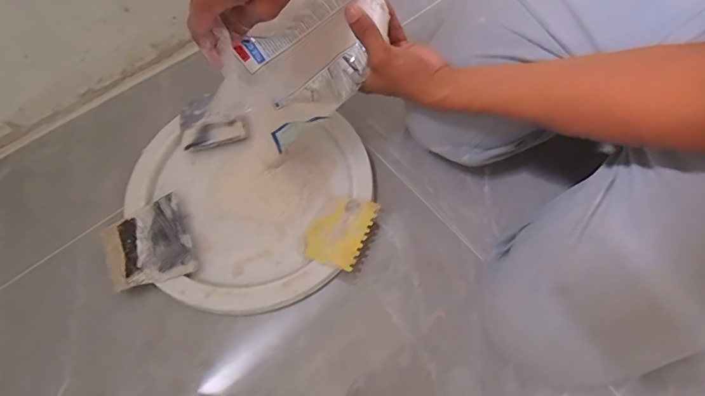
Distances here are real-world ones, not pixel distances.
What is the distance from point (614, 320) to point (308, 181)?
35.7 cm

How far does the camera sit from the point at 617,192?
14.46 inches

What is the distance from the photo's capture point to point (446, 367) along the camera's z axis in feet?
1.551

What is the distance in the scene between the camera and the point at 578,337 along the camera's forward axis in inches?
14.56

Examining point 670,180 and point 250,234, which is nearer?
point 670,180

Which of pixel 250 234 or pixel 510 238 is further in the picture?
pixel 250 234

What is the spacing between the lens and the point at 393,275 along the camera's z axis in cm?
52.2

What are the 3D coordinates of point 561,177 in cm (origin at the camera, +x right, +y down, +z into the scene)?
(25.1, -2.5, 54.6)

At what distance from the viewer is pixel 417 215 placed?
555 mm

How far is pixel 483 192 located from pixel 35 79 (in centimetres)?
58.9

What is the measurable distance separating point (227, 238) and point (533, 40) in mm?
397

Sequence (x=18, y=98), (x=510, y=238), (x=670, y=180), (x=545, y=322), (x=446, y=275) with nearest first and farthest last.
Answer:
(x=670, y=180) < (x=545, y=322) < (x=510, y=238) < (x=446, y=275) < (x=18, y=98)

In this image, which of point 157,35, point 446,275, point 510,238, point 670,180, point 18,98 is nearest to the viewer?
point 670,180

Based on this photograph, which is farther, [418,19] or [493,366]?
[418,19]

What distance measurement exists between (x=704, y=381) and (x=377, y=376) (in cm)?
32.4

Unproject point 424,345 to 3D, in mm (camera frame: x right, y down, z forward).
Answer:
(77, 158, 485)

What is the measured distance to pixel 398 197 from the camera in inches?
22.42

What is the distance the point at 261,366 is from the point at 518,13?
1.450 ft

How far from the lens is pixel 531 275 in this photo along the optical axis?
0.397m

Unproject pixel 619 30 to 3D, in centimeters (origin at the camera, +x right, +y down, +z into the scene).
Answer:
(22.2, -13.9, 37.7)

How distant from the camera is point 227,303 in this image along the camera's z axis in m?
0.496

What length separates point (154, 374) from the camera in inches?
19.26

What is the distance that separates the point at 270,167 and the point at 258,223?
0.072m
